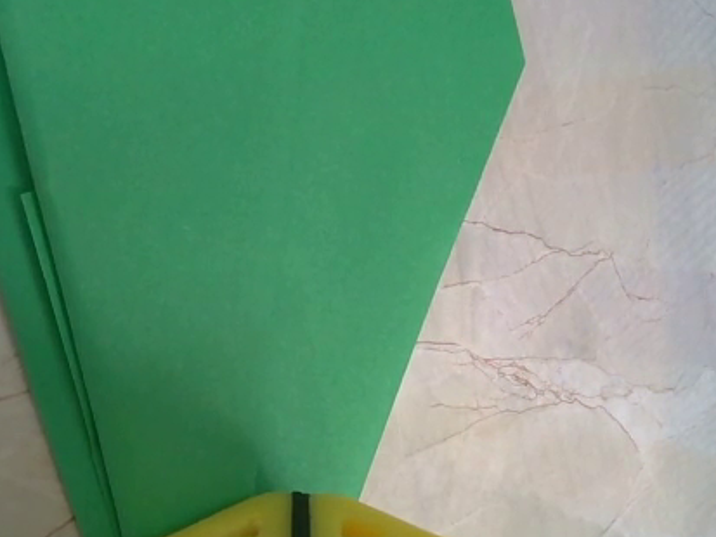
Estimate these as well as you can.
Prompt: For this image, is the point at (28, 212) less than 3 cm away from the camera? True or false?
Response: False

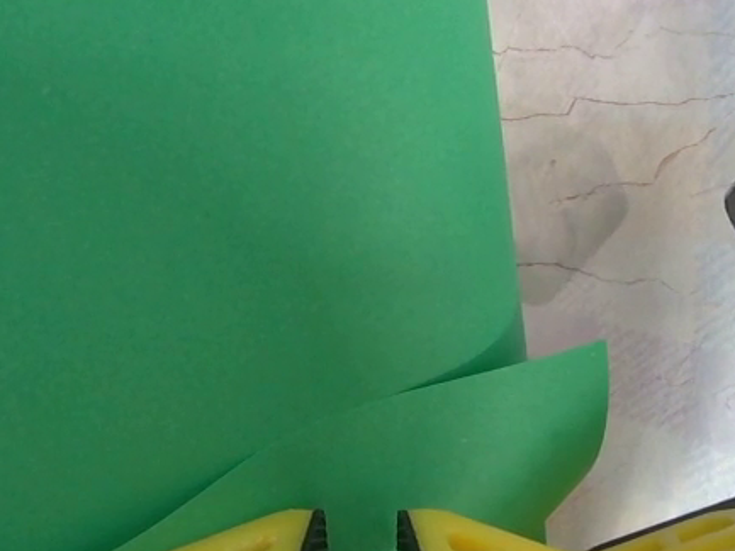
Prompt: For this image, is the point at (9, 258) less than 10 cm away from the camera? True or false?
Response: True

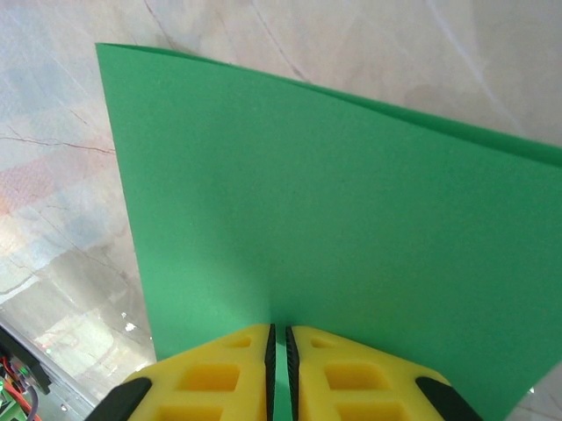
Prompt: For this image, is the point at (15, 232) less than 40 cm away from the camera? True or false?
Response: True

